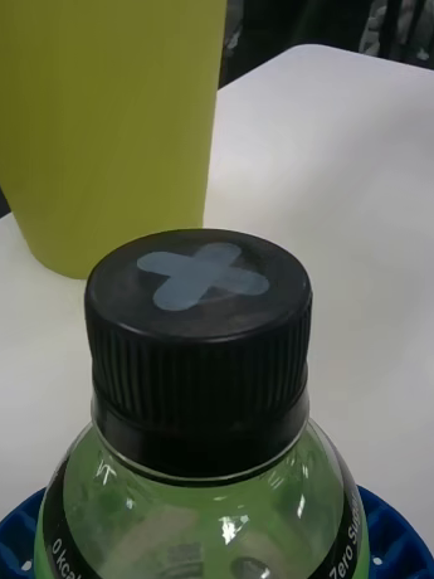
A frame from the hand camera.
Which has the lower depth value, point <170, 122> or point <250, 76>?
point <170, 122>

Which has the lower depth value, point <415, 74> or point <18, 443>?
point <18, 443>

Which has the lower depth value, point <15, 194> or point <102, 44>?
point <102, 44>

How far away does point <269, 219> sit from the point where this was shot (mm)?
460

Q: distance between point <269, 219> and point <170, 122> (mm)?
167

